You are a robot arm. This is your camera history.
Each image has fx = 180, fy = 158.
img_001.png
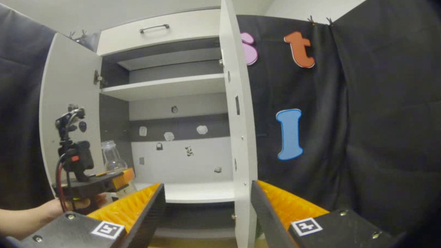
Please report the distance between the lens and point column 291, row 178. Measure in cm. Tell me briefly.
92.3 cm, roughly.

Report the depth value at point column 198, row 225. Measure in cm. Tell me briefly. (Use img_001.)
Looks like 73.7 cm.

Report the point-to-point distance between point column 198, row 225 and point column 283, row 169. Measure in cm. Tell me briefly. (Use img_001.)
Approximately 56.9 cm.

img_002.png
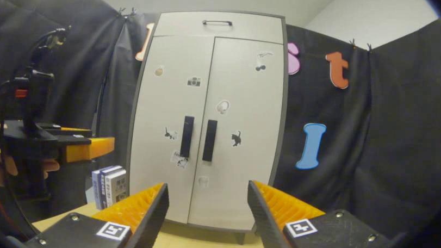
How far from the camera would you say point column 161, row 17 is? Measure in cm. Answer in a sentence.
It's about 58.9 cm away.

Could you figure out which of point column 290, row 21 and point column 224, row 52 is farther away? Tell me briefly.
point column 290, row 21

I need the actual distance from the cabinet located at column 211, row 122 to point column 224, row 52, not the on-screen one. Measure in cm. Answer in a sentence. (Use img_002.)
It's about 26.8 cm.

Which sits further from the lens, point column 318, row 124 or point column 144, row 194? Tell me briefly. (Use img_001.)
Point column 318, row 124, I'd say.

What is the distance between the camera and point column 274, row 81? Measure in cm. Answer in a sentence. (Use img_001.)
It's roughly 90.1 cm from the lens.

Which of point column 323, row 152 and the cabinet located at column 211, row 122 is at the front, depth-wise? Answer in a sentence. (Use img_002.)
The cabinet located at column 211, row 122 is closest.

